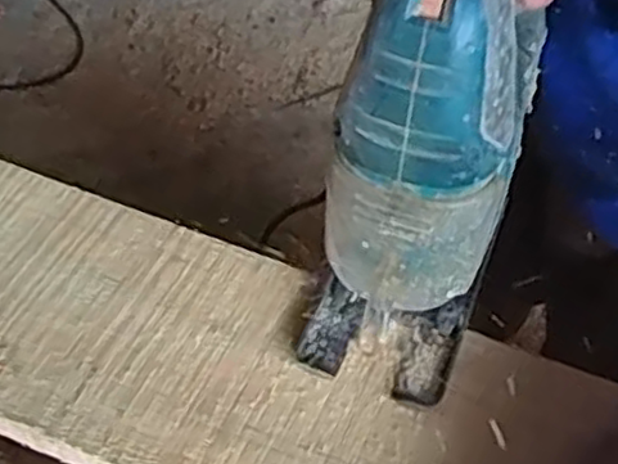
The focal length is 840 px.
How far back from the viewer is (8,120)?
1.643 meters

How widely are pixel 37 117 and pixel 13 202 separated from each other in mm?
1275

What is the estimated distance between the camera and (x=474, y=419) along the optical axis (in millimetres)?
370

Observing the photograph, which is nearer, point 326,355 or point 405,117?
point 405,117

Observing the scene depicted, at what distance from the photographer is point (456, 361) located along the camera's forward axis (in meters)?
0.383

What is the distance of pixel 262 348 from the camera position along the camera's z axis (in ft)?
1.282

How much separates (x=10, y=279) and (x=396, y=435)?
200 millimetres

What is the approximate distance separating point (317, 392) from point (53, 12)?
1.661 m

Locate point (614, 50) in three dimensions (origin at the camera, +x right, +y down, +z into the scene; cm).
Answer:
(13.9, -8.2, 38.5)

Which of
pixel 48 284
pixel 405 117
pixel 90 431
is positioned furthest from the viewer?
pixel 48 284

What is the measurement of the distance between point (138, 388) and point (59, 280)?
0.075 meters

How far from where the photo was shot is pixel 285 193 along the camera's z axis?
60.95 inches

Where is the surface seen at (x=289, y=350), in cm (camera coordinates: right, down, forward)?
(-0.9, 5.5, 39.1)

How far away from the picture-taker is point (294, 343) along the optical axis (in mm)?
391

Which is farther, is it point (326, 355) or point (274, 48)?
point (274, 48)

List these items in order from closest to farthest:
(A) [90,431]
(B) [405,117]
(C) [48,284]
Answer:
1. (B) [405,117]
2. (A) [90,431]
3. (C) [48,284]

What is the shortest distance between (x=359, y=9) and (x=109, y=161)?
66.9 cm

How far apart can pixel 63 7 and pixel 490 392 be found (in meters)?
1.710

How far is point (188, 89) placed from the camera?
1716 mm

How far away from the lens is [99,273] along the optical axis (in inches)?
16.43

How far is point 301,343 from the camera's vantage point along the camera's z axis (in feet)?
1.275

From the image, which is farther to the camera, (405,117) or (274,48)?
(274,48)

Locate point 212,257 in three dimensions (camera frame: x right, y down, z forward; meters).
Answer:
(-0.048, 0.013, 0.425)
